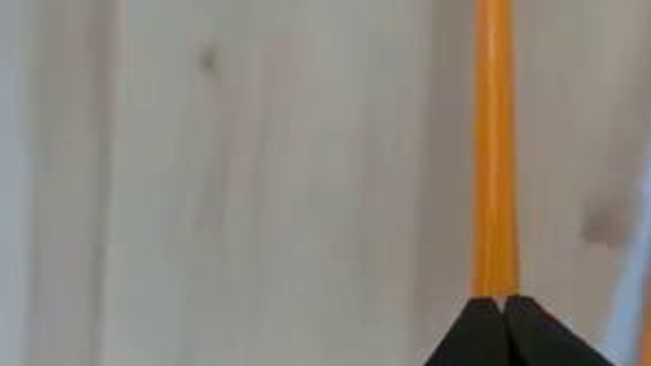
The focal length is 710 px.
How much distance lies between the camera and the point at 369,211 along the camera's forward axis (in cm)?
20.4

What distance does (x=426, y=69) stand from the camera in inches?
7.92

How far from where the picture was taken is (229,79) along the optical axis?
0.700 feet

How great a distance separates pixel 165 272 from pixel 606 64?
14.1cm

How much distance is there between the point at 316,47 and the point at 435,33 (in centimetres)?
3.4

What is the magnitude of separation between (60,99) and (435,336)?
13.1 cm

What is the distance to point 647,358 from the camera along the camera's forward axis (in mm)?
181

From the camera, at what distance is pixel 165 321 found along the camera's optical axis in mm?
217

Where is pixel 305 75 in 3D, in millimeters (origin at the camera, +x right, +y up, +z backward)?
(-5, 31, -208)

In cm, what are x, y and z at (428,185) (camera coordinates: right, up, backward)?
(3.0, -0.1, -20.1)

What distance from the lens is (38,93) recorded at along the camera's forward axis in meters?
0.23

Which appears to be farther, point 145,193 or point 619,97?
point 145,193

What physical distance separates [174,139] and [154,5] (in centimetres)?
3.9

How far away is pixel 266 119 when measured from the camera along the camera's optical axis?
0.21 meters

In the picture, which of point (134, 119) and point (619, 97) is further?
point (134, 119)

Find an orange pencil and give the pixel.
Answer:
(494, 64)

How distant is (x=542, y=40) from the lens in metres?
0.19
